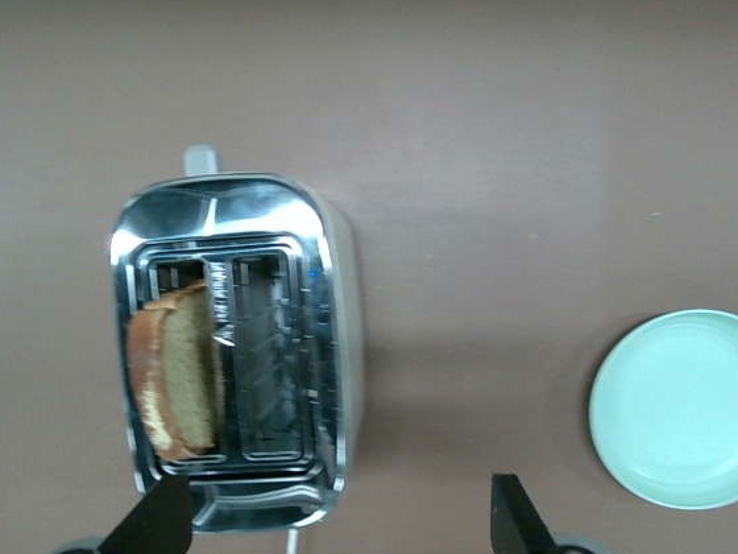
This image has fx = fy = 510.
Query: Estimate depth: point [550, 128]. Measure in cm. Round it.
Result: 50 cm.
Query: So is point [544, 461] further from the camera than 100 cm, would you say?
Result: no
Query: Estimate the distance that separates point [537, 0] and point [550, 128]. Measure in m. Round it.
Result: I get 0.12 m.
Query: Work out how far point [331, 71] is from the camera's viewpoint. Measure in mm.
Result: The depth is 510 mm.
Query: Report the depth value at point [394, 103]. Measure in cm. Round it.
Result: 51 cm.
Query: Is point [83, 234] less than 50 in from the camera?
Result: yes
